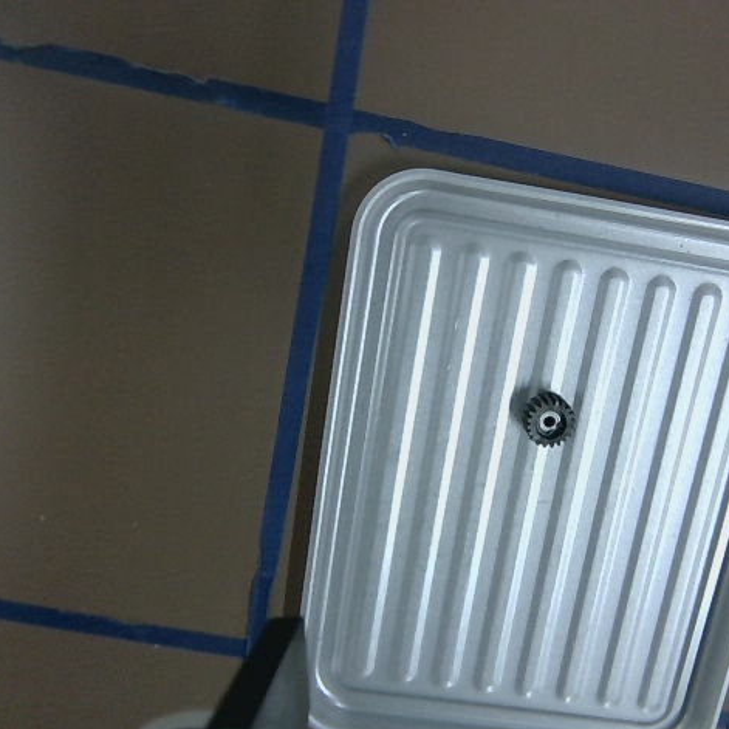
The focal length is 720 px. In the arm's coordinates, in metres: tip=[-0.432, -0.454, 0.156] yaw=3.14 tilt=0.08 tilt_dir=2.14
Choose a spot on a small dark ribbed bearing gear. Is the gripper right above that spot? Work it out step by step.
Small dark ribbed bearing gear: at (548, 417)
Going straight down, the gripper lands at: (478, 438)
Error right in the picture ~ 0.030 m
Error up in the picture ~ 0.010 m
Picture right, in the arm's axes = (cos(yaw), sin(yaw)) = (cos(3.14), sin(3.14)) = (-1.000, 0.002)
Picture up, in the arm's axes = (-sin(yaw), cos(yaw)) = (-0.002, -1.000)
Move = error right * picture right + error up * picture up = 0.030 * (-1.000, 0.002) + 0.010 * (-0.002, -1.000) = (-0.030, -0.010) m
New position = tip + move = (-0.432, -0.454) + (-0.030, -0.010) = (-0.462, -0.464) m
Length of the move = sqrt((-0.030)**2 + (-0.010)**2) = 0.032 m
Lined up (within 0.02 m)? 0.032 >= 0.02, so no
